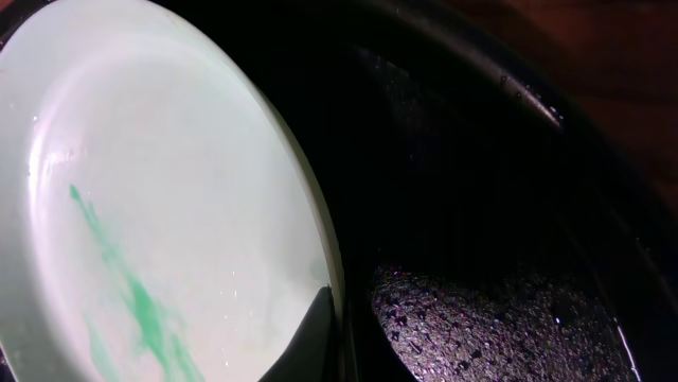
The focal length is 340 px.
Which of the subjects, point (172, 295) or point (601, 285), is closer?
point (601, 285)

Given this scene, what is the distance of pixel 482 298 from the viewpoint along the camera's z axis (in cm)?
10.3

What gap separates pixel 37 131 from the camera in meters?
0.148

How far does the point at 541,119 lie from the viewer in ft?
0.280

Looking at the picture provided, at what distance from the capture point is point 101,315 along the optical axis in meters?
0.153

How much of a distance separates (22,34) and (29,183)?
0.063 m

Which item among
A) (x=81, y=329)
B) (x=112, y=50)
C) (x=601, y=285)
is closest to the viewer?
(x=601, y=285)

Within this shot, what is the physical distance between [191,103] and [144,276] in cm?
7.6

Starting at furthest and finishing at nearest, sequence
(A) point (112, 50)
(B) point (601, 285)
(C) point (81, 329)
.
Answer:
(C) point (81, 329)
(A) point (112, 50)
(B) point (601, 285)

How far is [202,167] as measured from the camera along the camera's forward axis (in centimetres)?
11.9

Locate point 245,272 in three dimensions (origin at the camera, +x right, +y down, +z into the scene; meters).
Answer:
(-0.032, 0.029, 0.121)

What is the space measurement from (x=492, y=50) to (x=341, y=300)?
0.242 ft

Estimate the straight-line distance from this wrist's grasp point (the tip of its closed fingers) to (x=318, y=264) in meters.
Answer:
0.018

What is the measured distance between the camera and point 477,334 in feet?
0.342

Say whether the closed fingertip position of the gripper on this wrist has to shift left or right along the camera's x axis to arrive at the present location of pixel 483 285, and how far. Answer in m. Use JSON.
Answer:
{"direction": "right", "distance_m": 0.044}

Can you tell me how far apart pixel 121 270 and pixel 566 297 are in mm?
165

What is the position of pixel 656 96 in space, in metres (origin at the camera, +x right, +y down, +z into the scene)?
(0.083, -0.024, 0.088)

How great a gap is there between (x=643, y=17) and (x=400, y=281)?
9.7cm

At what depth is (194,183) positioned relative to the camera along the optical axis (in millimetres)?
121

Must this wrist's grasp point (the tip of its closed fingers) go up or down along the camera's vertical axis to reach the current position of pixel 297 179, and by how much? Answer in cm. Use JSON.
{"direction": "up", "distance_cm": 3.8}

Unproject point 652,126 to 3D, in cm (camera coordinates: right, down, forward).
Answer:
(8.3, -1.6, 8.9)

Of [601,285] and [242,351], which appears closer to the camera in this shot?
[601,285]

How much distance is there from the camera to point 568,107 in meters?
0.085

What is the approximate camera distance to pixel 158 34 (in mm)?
113

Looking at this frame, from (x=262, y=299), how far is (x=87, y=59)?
0.112 m

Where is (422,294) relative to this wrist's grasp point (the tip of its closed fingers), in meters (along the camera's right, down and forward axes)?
(0.028, -0.002, 0.014)
